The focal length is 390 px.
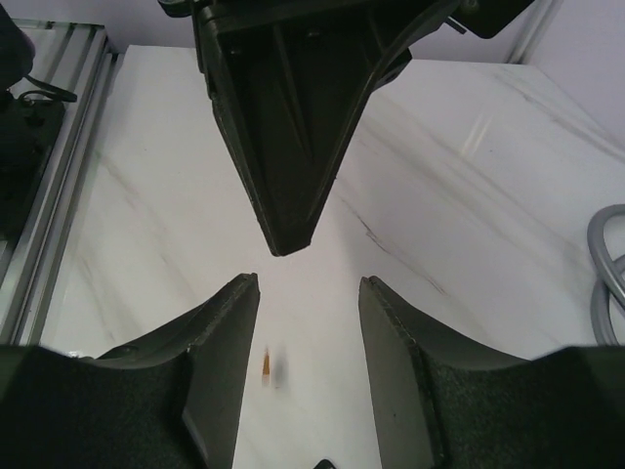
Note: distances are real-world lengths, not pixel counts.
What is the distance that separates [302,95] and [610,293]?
0.389 meters

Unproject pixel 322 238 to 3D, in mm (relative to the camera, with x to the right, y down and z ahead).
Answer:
(7, 2, 371)

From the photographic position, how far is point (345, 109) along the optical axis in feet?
0.447

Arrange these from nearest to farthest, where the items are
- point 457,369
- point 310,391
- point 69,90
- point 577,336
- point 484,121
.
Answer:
point 457,369 < point 310,391 < point 577,336 < point 69,90 < point 484,121

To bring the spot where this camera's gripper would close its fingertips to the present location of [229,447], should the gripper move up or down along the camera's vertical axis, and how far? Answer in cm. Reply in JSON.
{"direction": "down", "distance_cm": 3.7}

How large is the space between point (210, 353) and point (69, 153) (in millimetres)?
408

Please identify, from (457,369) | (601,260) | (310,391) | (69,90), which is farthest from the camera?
(69,90)

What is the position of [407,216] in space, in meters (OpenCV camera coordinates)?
(0.098, -0.022, 0.406)

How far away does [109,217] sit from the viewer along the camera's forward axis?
1.150ft

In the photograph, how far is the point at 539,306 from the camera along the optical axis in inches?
13.87

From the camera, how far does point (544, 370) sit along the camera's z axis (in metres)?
0.039

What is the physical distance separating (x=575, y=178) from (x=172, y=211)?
1.612ft

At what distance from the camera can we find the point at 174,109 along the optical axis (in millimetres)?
472

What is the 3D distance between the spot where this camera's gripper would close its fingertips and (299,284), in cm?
18.6

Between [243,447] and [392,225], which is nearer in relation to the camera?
[243,447]

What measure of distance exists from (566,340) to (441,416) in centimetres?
34.4

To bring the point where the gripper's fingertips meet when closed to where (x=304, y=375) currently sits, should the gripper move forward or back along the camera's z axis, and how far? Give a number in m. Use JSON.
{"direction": "forward", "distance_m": 0.134}

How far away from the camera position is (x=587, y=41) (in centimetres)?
60.0

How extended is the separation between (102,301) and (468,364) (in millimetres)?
303

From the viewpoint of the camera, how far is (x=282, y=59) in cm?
12.5

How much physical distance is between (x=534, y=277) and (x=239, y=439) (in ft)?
1.005

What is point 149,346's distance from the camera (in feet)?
0.254

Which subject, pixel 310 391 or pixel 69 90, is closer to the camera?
pixel 310 391

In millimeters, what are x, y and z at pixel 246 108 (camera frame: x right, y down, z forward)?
(-22, -41, 124)

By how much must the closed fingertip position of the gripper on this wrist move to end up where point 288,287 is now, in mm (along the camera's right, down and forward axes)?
(-17, 26, 181)

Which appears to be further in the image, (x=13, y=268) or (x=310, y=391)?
(x=13, y=268)

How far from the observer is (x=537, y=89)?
644mm
